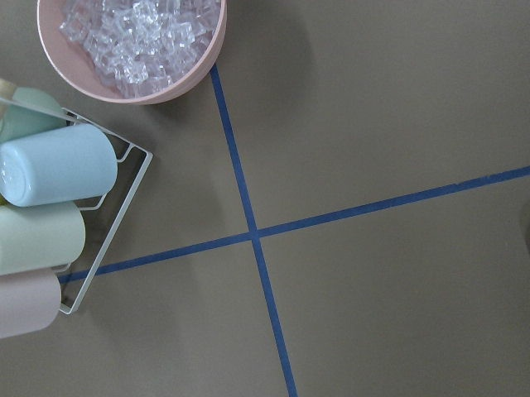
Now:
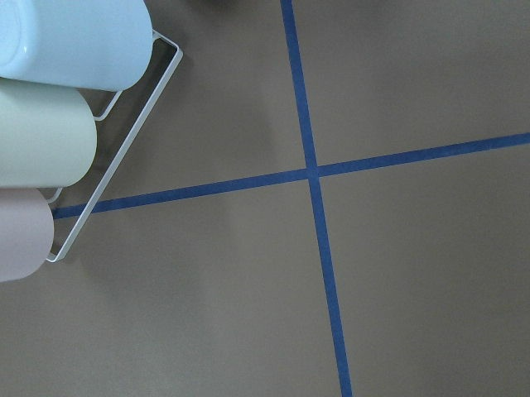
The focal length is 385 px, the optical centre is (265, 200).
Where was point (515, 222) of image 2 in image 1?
[417, 264]
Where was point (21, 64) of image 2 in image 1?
[29, 196]
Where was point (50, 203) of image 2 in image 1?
[64, 271]
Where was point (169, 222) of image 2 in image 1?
[150, 279]
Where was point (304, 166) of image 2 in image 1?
[247, 230]
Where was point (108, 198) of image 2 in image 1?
[106, 263]
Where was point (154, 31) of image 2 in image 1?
[130, 143]
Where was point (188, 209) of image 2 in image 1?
[163, 269]
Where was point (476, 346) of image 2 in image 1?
[397, 368]
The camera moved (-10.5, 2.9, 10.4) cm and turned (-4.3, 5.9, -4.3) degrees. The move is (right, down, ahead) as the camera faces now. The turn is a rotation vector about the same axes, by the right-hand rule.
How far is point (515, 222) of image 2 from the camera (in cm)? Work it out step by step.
Same point in image 1: (417, 264)
Lens distortion: small
Corrected for the turn = (417, 264) rotated by (4.3, -5.9, 4.3) degrees = (368, 242)
Disparity in x = 368 - 515 = -147 px
Pixels from centre = 368 - 265 = 103 px
Depth = (focal length * move right - pixels from centre * move ahead) / disparity = (385 * (-10.5) - 103 * 10.4) / (-147) = (-4042.5 - 1071.2) / (-147) = -5113.7 / (-147) = 34.8 cm
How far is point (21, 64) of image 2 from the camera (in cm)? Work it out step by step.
Same point in image 1: (29, 196)
Lens distortion: small
Corrected for the turn = (29, 196) rotated by (4.3, -5.9, 4.3) degrees = (-29, 145)
Disparity in y = 145 - 64 = 81 px
Pixels from centre = 145 - 200 = -55 px
Depth = (focal length * move down - pixels from centre * move ahead) / disparity = (385 * 2.9 - (-55) * 10.4) / 81 = (1116.5 - (-572)) / 81 = 1688.5 / 81 = 20.8 cm
